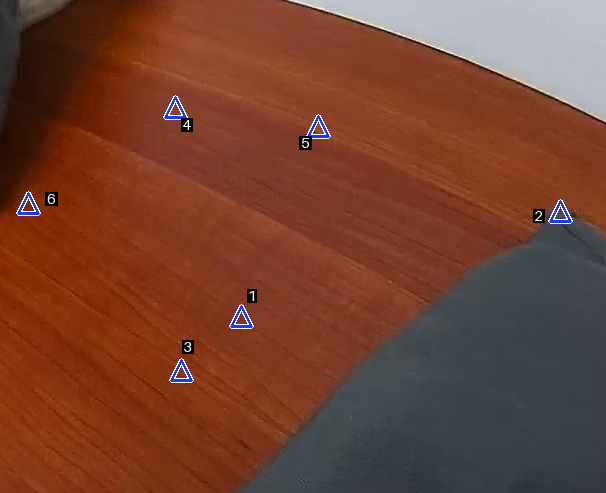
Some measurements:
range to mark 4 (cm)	33
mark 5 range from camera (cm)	31
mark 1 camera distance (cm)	25
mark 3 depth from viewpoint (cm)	23
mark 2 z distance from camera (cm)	26
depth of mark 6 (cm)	30
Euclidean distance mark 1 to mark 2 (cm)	14
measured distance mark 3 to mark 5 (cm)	14
